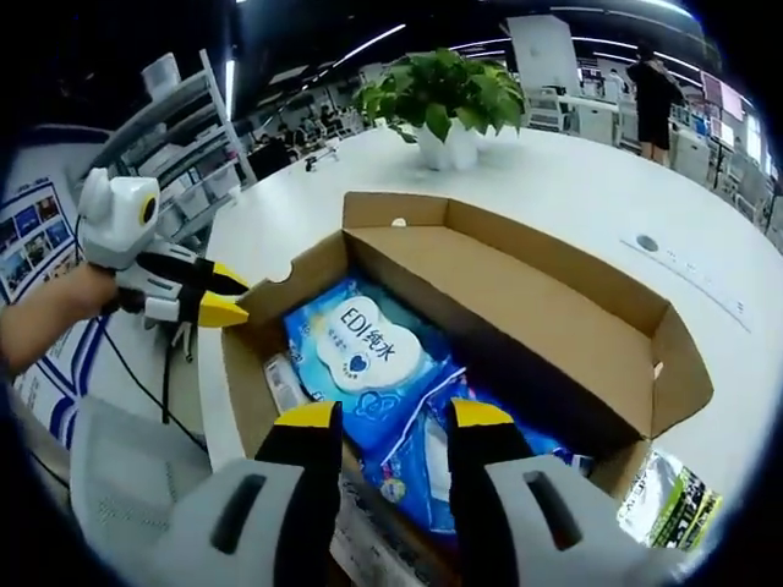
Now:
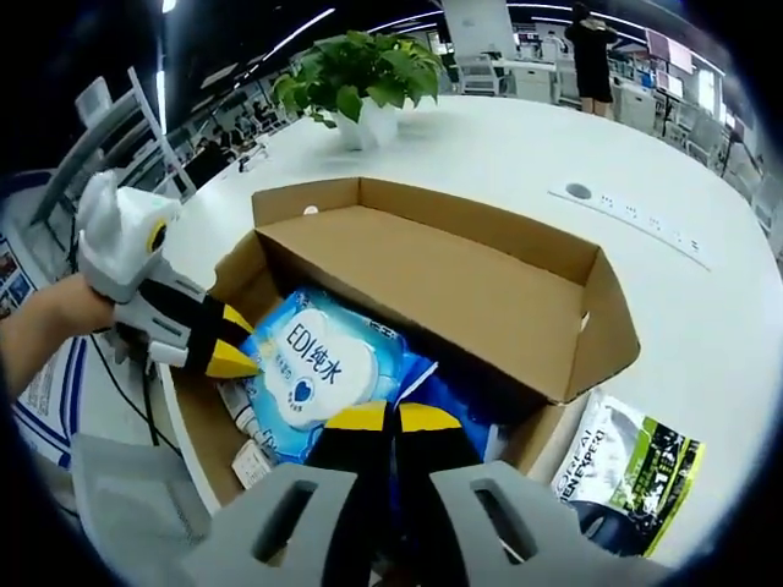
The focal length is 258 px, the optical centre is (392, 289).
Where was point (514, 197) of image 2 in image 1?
[591, 242]
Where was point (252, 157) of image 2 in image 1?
[321, 158]
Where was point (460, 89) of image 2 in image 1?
[526, 122]
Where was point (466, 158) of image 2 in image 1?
[545, 195]
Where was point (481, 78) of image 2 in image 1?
[546, 113]
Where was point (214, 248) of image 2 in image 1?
[273, 239]
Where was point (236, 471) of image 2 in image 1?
hidden
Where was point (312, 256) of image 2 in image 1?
[418, 270]
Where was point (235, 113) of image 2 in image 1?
[301, 114]
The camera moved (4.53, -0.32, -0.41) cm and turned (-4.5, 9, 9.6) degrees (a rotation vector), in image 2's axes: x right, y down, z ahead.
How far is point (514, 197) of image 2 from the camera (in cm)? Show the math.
In image 1: (591, 242)
Lens distortion: too large to triangulate
Depth: about 30.0 cm
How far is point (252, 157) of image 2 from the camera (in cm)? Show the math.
In image 1: (321, 158)
Lens distortion: too large to triangulate
Depth: about 92.1 cm
